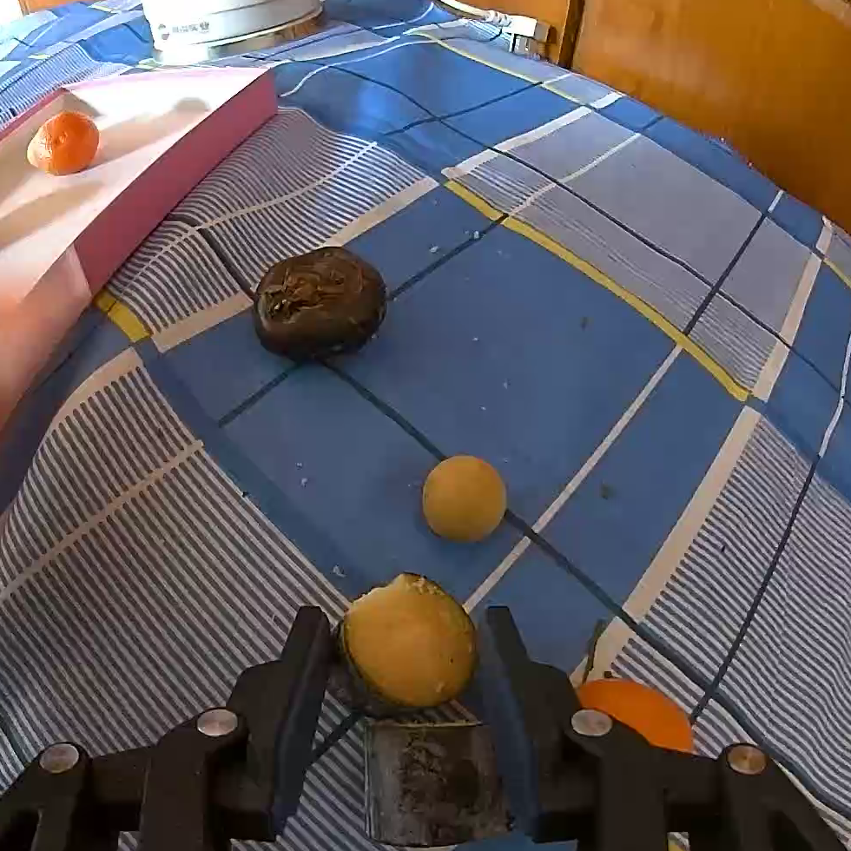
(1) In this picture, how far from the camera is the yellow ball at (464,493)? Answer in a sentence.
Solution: Measured from the camera, the yellow ball at (464,493) is 14.4cm away.
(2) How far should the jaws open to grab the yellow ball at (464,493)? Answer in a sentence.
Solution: A grasp on the yellow ball at (464,493) requires a jaw opening of about 2.3cm.
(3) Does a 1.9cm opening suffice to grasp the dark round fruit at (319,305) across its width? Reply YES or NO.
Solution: NO.
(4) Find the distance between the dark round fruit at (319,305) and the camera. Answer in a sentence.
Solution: The z-distance from the camera to the dark round fruit at (319,305) is 16.4cm.
